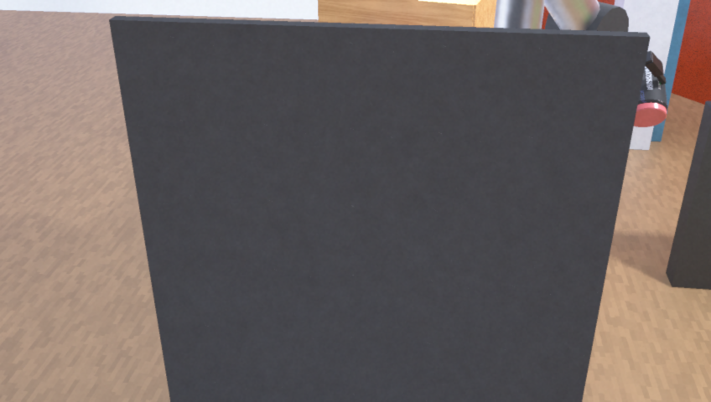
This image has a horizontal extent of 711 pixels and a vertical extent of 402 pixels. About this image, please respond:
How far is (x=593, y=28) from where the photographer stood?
1.361 metres

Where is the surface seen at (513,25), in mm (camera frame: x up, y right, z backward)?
(291, 262, -1239)

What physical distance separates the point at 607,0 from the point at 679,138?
126.9 cm

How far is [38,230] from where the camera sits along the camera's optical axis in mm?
3110

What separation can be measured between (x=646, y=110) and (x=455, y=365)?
2.457ft

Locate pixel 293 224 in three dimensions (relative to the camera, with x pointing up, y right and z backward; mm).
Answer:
(-34, -89, -1063)

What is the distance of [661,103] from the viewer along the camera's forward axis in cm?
155.3

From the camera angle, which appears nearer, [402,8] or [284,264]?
[284,264]

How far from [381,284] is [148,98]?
41.8 centimetres

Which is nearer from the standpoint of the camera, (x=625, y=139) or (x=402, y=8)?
(x=625, y=139)

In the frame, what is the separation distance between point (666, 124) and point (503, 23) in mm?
3199

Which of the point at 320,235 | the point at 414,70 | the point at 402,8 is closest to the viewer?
the point at 414,70

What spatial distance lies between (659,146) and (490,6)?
7.444ft

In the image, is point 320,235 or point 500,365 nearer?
point 320,235

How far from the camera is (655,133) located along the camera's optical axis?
386.7cm

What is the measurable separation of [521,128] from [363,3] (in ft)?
3.332

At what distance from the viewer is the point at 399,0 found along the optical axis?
1827mm

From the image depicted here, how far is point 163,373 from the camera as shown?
233.8cm

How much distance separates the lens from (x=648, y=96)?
155.1cm

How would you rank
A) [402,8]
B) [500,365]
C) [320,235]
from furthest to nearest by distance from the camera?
[402,8] > [500,365] > [320,235]

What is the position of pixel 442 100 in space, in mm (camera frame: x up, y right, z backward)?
(128, 110, -947)

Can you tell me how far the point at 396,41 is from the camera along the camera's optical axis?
3.013ft

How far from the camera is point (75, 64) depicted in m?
5.040
